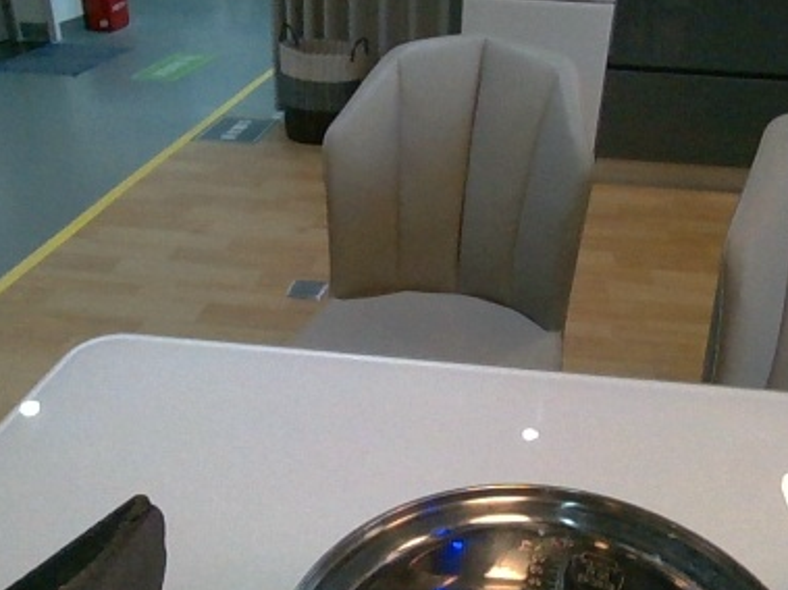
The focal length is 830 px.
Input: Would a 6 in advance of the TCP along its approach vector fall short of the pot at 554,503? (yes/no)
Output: yes
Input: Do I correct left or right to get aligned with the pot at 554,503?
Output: right
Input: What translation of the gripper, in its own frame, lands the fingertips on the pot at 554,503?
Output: right by 2.3 in, down by 8.2 in, forward by 10.1 in
